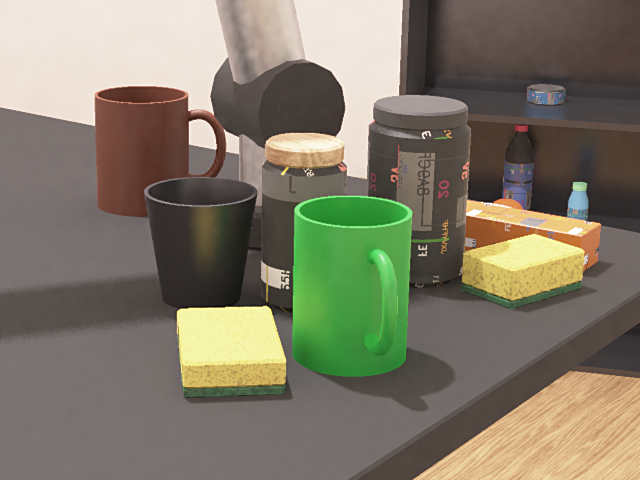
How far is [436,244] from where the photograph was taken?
3.536ft

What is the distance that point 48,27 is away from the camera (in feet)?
15.427

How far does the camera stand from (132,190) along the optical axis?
1266mm

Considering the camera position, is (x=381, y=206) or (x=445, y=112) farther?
(x=445, y=112)

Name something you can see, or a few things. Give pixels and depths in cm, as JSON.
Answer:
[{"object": "mug", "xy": [351, 285], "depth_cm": 89.2}, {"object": "cup", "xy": [201, 239], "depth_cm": 100.2}]

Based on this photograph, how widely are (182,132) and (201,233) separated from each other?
29.6 cm

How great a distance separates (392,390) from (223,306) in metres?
0.196

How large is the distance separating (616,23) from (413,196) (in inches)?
82.17

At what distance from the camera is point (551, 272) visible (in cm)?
106.8

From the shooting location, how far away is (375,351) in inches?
34.91

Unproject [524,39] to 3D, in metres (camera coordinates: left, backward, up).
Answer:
(-0.472, -3.067, 0.463)

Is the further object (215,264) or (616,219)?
(616,219)

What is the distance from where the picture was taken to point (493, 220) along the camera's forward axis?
1163 millimetres

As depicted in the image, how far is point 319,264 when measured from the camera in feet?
2.936

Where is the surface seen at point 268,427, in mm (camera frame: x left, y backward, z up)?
(32, -831, -117)

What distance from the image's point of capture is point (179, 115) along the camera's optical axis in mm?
1267

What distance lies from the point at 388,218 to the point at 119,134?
39.6cm

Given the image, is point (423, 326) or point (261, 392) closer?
point (261, 392)
